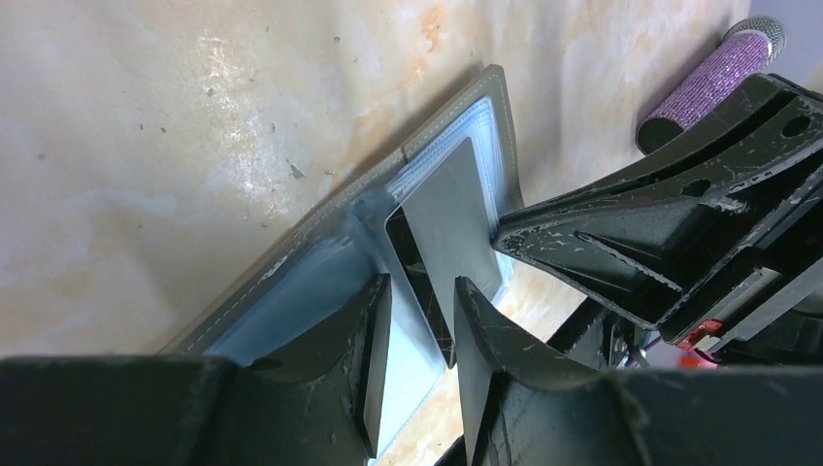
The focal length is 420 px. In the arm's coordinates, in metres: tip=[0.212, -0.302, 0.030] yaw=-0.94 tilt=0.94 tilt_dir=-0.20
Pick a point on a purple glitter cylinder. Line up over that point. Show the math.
Purple glitter cylinder: at (739, 58)
Spot straight below the gripper: (401, 280)
Error right in the picture ~ 0.358 m
Error up in the picture ~ 0.104 m
Picture right, in the arm's axes = (cos(yaw), sin(yaw)) = (cos(-0.94), sin(-0.94)) = (0.590, -0.808)
Picture up, in the arm's axes = (-sin(yaw), cos(yaw)) = (0.808, 0.590)
Move = error right * picture right + error up * picture up = 0.358 * (0.590, -0.808) + 0.104 * (0.808, 0.590) = (0.295, -0.228) m
New position = tip + move = (0.212, -0.302) + (0.295, -0.228) = (0.507, -0.530) m
Length of the move = sqrt(0.295**2 + (-0.228)**2) = 0.373 m
Lined up before the move (within 0.02 m)? 0.373 >= 0.02, so no
